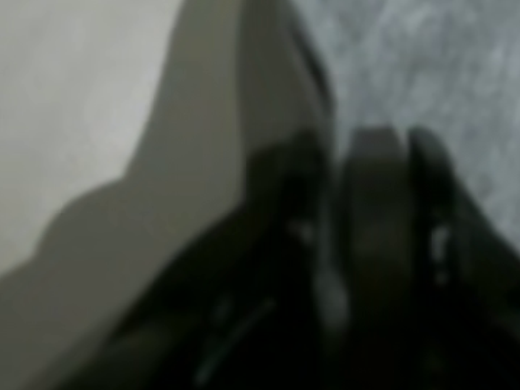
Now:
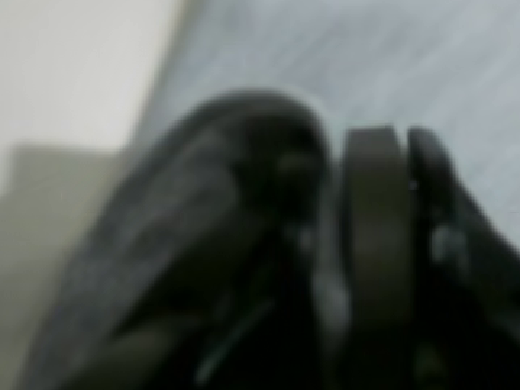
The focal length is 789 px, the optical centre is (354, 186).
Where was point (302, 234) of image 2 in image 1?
on the gripper
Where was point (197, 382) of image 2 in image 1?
on the gripper
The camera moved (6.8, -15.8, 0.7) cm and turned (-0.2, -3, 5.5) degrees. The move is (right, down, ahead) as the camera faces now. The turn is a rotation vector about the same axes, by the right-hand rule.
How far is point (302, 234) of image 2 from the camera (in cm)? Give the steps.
Match in image 1: it moves with the camera, so can't triangulate
Depth by eye ≈ 9.2 cm
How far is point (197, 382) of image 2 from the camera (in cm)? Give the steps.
Match in image 1: it moves with the camera, so can't triangulate
Depth by eye ≈ 7.2 cm
